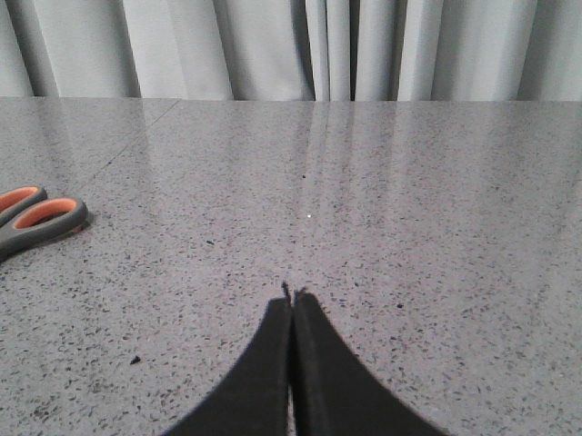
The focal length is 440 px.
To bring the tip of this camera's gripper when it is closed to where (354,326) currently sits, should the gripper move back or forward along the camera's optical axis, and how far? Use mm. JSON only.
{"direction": "forward", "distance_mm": 104}

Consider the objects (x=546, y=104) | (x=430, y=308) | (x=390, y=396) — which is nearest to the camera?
(x=390, y=396)

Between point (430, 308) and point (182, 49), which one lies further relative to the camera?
point (182, 49)

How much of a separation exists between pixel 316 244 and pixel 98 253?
0.14 meters

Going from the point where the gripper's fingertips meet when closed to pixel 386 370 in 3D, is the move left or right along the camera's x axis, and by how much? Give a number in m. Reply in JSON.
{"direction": "right", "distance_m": 0.040}

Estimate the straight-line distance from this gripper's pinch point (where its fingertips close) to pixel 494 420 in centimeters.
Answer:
11.0

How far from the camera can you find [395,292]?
0.24m

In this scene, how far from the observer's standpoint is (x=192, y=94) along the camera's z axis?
0.61 m

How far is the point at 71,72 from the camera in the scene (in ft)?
2.00

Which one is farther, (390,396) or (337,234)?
(337,234)

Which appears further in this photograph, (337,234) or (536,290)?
(337,234)

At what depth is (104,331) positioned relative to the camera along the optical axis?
0.22 m

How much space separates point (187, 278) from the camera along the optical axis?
0.843 ft

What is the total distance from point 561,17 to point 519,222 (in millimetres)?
401

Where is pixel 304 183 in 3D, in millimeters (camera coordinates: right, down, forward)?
(8, -20, 369)

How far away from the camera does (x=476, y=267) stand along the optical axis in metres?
0.26

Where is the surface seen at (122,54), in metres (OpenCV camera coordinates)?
(-0.235, -0.210, 0.614)

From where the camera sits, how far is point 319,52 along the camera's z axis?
581 mm

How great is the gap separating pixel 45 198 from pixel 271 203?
16.5cm

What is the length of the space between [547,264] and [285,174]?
0.21 meters

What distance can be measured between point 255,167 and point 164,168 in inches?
3.22

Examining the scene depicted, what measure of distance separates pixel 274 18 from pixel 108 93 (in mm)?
251

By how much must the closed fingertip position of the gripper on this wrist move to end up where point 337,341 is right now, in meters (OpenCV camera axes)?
(0.008, -0.005, -0.028)

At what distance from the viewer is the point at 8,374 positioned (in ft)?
0.65

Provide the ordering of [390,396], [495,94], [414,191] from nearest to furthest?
[390,396], [414,191], [495,94]

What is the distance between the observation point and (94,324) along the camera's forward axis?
22.5 centimetres

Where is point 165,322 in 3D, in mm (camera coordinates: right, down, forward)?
(-65, 57, 226)
